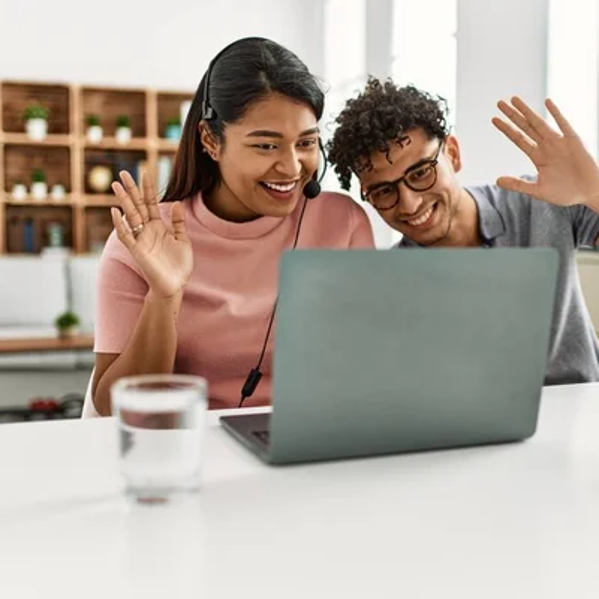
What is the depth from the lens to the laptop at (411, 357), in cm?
82.1
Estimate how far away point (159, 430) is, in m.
0.72
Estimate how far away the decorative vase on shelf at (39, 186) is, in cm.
571.5
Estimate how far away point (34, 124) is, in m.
5.65
